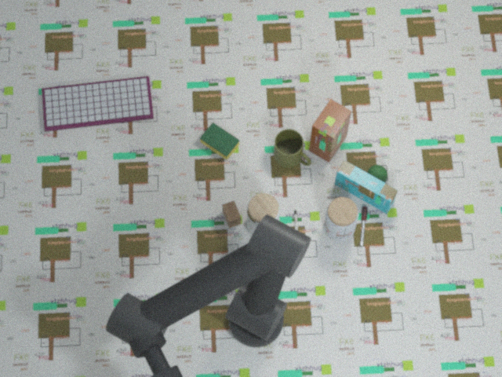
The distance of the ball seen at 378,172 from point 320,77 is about 0.35 m.
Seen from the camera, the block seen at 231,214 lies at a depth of 2.90 m.
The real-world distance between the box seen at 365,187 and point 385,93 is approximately 0.34 m.
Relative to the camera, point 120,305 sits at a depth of 2.62 m.
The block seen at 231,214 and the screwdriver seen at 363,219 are 0.35 m apart.
